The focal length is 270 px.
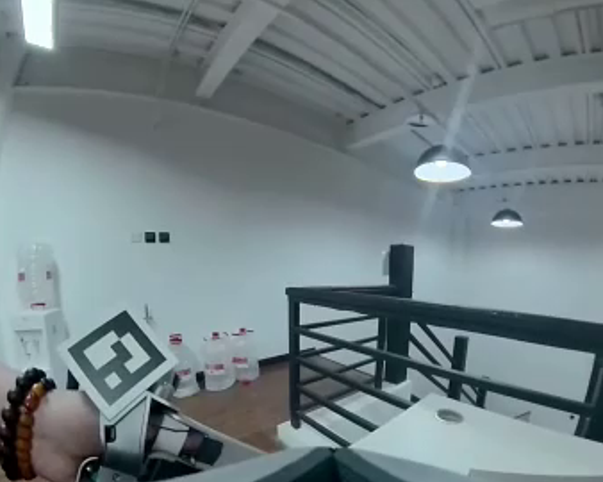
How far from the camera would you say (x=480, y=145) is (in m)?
3.800

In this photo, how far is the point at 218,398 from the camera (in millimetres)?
2082

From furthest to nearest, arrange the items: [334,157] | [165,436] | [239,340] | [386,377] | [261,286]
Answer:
[334,157]
[261,286]
[239,340]
[386,377]
[165,436]

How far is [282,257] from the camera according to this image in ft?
10.049

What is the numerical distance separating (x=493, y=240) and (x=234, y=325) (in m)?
5.622

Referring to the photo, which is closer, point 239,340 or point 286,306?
point 239,340

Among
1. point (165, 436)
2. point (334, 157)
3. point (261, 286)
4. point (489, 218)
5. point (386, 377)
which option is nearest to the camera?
point (165, 436)

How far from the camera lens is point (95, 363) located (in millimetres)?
154

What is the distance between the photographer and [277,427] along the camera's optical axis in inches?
62.45

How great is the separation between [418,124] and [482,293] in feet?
14.985

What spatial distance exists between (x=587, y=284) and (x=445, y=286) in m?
2.950

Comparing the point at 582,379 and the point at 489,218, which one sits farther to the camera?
the point at 489,218

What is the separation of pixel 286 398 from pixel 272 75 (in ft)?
10.394

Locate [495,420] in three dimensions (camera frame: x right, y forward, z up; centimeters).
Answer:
(43.5, 42.3, -38.1)

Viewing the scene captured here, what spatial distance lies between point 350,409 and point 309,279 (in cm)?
176.9

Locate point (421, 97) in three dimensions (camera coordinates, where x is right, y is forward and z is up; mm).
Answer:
(1254, 2794, 1640)

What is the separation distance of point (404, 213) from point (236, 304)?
319.8cm

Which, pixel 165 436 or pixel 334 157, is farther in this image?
pixel 334 157

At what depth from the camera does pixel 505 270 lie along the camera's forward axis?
4.875 meters

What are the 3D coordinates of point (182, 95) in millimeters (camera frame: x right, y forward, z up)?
(-1115, 2496, 1403)

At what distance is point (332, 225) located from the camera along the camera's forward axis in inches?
139.09

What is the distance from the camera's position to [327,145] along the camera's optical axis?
351.0 cm

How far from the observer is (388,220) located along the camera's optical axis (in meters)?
4.207
